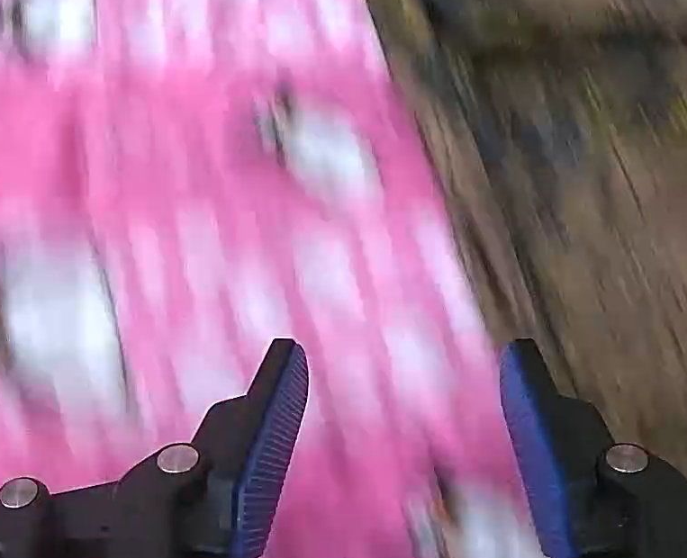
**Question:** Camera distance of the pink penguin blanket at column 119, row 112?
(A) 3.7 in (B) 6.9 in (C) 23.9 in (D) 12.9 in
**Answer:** (B)

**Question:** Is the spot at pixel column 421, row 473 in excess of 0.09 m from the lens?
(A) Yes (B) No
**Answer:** (A)

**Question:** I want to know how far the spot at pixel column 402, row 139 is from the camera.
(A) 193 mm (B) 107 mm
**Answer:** (A)

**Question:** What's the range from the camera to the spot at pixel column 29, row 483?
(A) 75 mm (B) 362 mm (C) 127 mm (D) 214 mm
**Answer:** (A)

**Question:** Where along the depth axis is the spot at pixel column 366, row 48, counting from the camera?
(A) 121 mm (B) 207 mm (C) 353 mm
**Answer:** (B)

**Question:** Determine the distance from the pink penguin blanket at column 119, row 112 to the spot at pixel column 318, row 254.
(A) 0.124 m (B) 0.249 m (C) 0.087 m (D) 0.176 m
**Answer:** (C)

